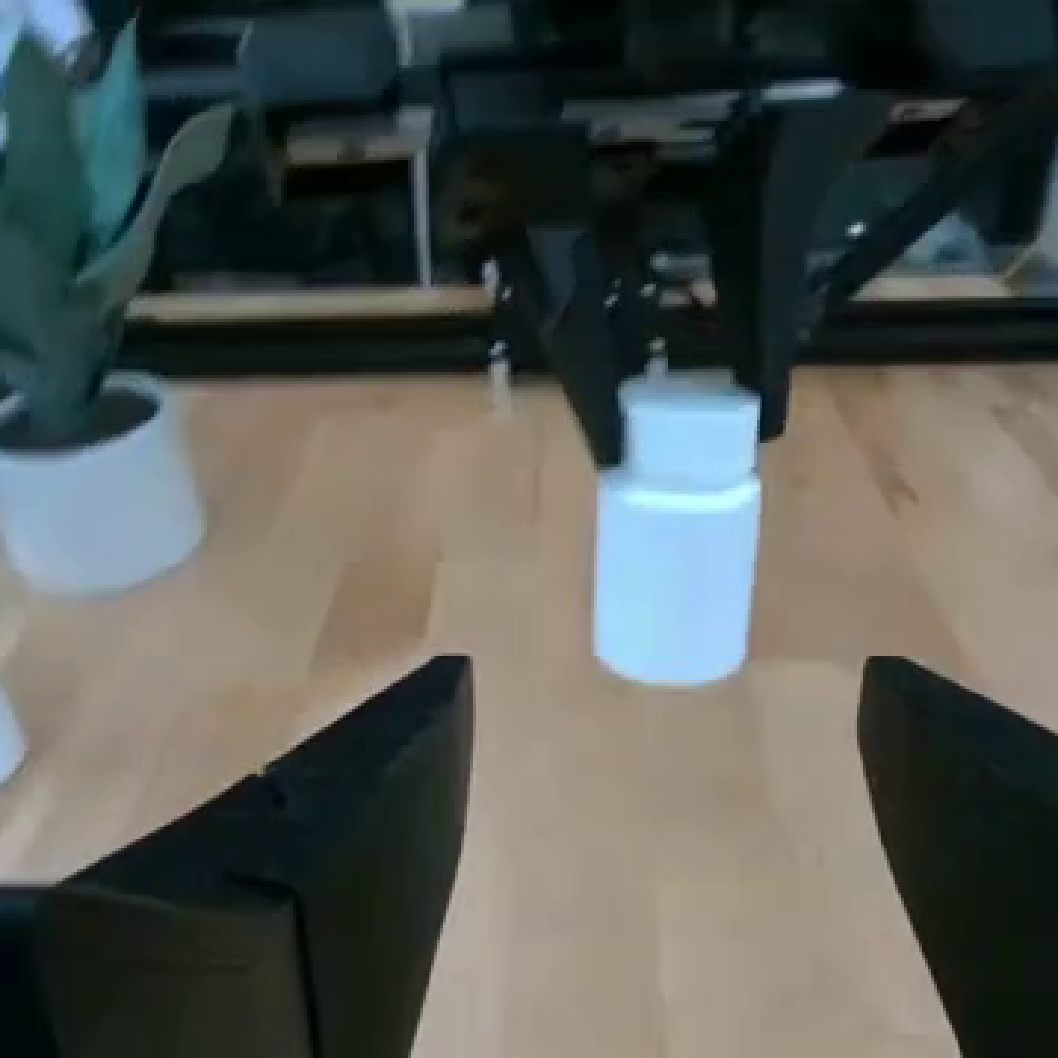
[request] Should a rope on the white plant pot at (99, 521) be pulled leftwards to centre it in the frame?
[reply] no
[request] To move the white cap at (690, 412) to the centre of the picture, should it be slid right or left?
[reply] left
